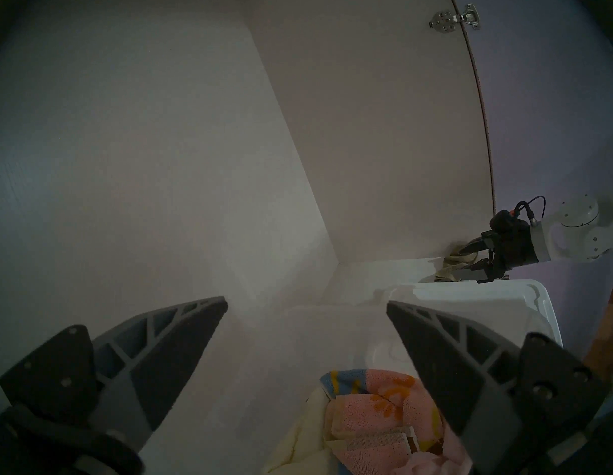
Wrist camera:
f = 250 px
Depth ordering question: point (149, 252) in front of point (435, 14) relative to the camera? (yes/no)

Yes

Does the camera see point (77, 221) at a greater distance than point (265, 181)? (yes/no)

No

Checking: how far is point (288, 186) from my camera right now, in centimeters?

71.8 cm

Depth estimate for point (328, 79), please. I need it in centimeters.

61.9 cm

distance point (149, 252) and point (265, 181)
I need it in centimeters.

34.1 cm

If I'm looking through this camera, how far away is point (322, 470), in centimeters?

31.7 cm

